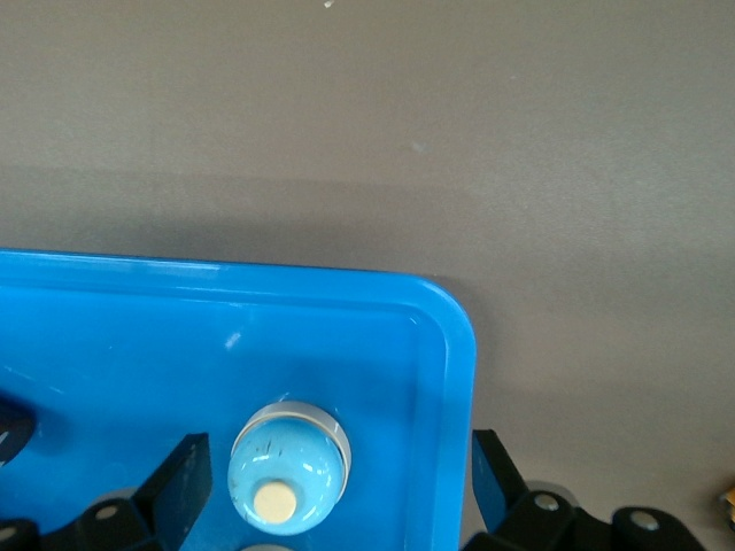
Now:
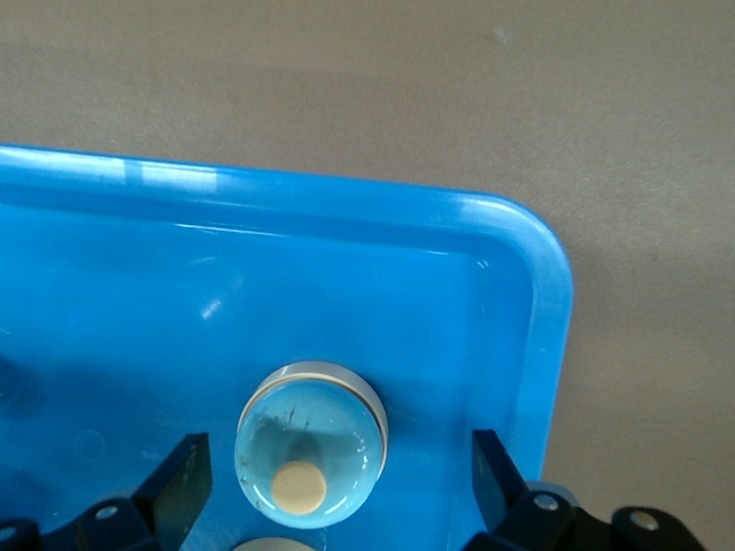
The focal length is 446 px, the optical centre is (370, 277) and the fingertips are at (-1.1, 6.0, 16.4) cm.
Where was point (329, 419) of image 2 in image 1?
[298, 448]
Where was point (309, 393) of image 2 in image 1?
[283, 428]
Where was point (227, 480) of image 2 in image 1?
[224, 498]
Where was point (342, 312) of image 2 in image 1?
[310, 362]
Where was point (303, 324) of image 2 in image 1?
[280, 372]
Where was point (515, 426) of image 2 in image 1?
[439, 448]
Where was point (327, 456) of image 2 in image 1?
[297, 477]
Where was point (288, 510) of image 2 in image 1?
[269, 520]
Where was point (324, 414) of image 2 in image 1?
[294, 445]
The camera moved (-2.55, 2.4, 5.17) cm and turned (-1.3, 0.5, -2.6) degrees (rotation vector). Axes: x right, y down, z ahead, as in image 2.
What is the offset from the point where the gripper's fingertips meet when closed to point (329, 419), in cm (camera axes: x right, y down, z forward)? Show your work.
Same point in image 1: (298, 448)
Lens distortion: small
Corrected for the turn = (298, 448) rotated by (1.3, -0.5, 2.6) degrees = (287, 433)
Shift in x = 287 − 329 = -42 px
Pixels from centre = 287 − 370 = -83 px
Depth = (focal length × move right − pixels from centre × move ahead) / shift = (446 × (-2.55) − (-83) × 5.17) / (-42) = (-1137.3 − (-429.11)) / (-42) = -708.19 / (-42) = 16.9 cm
Right of the camera = (x − centre x) × depth / focal length = (329 − 370) × 16.9 / 446 = -1.6 cm
Down from the camera = (y − centre y) × depth / focal length = (419 − 277) × 16.9 / 446 = 5.4 cm
Offset = (right, down, depth) − fingertips = (-1.6, 5.4, 16.9) − (-1.1, 6.0, 16.4) = (-0.5, -0.6, 0.5) cm
Between the fingers? maybe
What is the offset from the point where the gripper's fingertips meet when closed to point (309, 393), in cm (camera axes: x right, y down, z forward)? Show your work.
Same point in image 1: (283, 428)
Lens distortion: small
Corrected for the turn = (283, 428) rotated by (1.3, -0.5, 2.6) degrees = (273, 413)
Shift in x = 273 − 309 = -36 px
Pixels from centre = 273 − 370 = -97 px
Depth = (focal length × move right − pixels from centre × move ahead) / shift = (446 × (-2.55) − (-97) × 5.17) / (-36) = (-1137.3 − (-501.49)) / (-36) = -635.81 / (-36) = 17.7 cm
Right of the camera = (x − centre x) × depth / focal length = (309 − 370) × 17.7 / 446 = -2.4 cm
Down from the camera = (y − centre y) × depth / focal length = (393 − 277) × 17.7 / 446 = 4.6 cm
Offset = (right, down, depth) − fingertips = (-2.4, 4.6, 17.7) − (-1.1, 6.0, 16.4) = (-1.3, -1.4, 1.3) cm
Between the fingers? no
